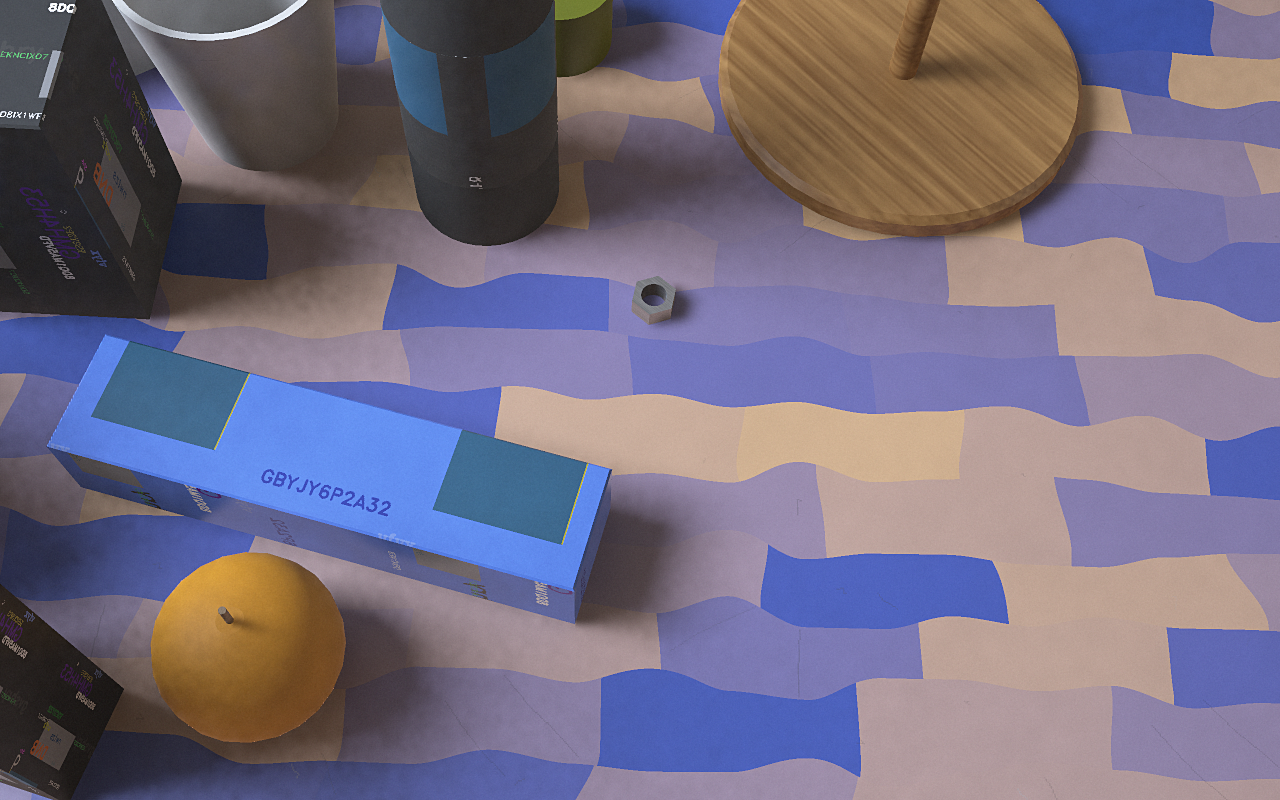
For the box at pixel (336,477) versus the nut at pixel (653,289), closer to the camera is the box.
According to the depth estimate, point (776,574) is 50cm from the camera.
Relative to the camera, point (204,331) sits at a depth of 53cm.
